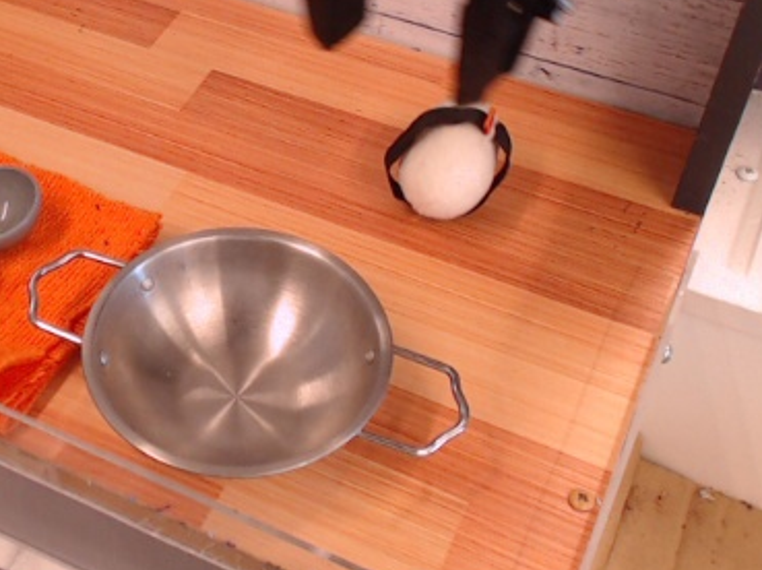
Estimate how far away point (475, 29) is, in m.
0.394
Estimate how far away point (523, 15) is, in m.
0.392
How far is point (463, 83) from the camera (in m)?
0.413
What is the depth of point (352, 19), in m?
0.449
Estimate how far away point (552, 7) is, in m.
0.382
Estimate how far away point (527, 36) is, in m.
0.413
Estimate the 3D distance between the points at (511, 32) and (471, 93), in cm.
3.0
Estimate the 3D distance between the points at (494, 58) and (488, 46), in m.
0.005
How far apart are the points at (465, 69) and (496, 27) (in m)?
0.023
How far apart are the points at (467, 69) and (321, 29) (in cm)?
5.8
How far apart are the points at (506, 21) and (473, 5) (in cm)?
1.1
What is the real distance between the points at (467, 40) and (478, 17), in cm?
1.0
